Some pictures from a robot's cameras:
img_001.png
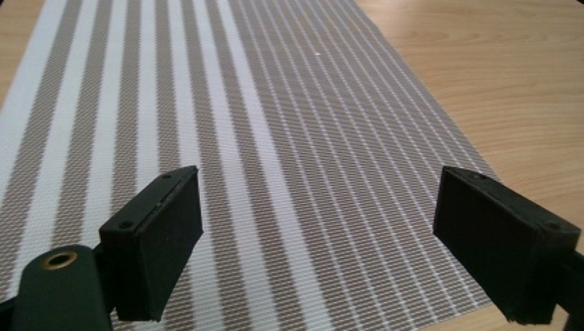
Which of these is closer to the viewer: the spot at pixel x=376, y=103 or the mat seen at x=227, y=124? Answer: the mat seen at x=227, y=124
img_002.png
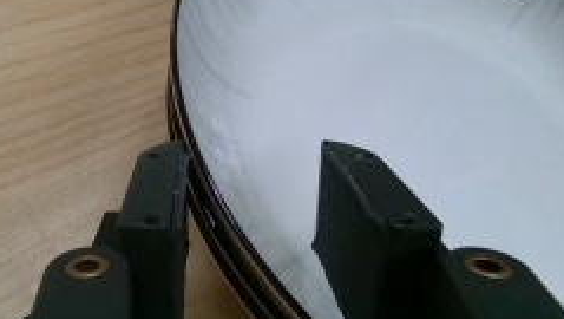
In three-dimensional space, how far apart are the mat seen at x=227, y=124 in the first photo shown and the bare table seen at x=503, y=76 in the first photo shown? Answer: 288 mm
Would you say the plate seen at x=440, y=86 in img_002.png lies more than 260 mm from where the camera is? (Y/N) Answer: N
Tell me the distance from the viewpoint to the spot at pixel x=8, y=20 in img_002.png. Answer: 161 mm
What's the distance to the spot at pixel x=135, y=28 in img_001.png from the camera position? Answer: 239 mm
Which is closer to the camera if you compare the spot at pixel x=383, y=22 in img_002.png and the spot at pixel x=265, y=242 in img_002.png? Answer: the spot at pixel x=265, y=242 in img_002.png
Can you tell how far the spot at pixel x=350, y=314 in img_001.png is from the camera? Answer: 135 mm
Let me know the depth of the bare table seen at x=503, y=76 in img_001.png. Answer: 303 mm
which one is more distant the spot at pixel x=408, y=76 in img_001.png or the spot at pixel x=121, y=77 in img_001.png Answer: the spot at pixel x=408, y=76 in img_001.png
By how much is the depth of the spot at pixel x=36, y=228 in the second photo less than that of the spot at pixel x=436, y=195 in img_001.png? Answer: 58 mm
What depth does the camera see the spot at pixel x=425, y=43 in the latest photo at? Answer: 199 mm
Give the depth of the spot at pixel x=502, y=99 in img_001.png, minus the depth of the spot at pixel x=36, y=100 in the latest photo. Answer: 125 mm
